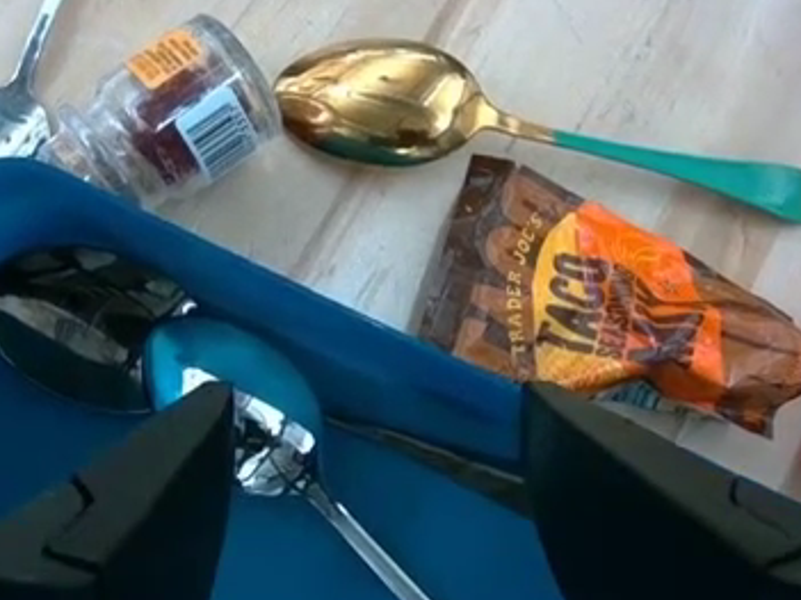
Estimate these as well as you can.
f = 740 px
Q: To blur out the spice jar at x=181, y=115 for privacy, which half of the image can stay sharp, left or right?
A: Right.
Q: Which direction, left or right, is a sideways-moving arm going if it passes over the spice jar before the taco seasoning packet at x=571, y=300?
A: Right.
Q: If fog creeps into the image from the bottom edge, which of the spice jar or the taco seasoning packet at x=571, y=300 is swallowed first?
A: The taco seasoning packet.
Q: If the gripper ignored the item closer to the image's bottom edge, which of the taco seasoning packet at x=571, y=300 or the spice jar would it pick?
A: The spice jar.
